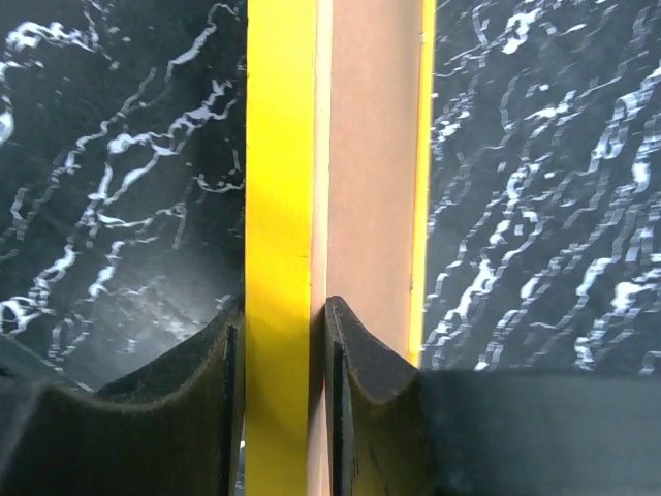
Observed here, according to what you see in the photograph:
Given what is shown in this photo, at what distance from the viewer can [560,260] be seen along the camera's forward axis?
49.8 cm

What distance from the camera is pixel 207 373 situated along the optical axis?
0.084 meters

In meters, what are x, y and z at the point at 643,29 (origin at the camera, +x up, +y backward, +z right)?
(0.239, -0.503, 0.343)

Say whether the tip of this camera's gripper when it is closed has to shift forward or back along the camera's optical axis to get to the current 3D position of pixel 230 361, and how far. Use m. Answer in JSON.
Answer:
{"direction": "back", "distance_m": 0.043}

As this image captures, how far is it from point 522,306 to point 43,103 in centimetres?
49.4

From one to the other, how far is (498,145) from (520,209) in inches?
2.81

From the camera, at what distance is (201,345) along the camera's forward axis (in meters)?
0.097

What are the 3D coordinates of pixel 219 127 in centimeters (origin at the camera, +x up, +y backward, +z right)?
(10.5, -38.9, -9.8)

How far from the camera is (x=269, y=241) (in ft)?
0.390

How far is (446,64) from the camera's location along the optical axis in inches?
17.42

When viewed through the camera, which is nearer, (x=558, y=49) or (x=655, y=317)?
(x=558, y=49)

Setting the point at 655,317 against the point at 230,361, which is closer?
the point at 230,361

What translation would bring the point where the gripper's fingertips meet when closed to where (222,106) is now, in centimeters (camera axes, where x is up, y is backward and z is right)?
(14.2, -24.0, -8.0)

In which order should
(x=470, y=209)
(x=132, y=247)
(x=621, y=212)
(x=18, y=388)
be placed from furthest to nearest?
(x=621, y=212)
(x=470, y=209)
(x=132, y=247)
(x=18, y=388)

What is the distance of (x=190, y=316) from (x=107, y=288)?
0.243 ft

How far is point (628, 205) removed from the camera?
20.38 inches

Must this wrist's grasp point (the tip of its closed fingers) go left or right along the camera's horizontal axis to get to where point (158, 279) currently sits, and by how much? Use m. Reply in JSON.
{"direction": "left", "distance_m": 0.136}

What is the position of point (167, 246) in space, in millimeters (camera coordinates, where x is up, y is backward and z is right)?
(1, -386, -143)

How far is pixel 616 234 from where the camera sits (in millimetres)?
516

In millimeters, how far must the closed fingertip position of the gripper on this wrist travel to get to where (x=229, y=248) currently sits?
264

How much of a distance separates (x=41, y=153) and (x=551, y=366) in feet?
1.796

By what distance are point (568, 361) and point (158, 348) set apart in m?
0.441

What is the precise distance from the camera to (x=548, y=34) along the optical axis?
0.471 metres

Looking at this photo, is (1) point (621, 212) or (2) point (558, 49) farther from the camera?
(1) point (621, 212)

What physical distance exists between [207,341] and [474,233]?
40.9 centimetres

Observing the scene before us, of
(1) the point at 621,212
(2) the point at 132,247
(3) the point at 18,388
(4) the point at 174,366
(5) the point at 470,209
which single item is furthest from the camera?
(1) the point at 621,212

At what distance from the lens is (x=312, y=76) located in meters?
0.115
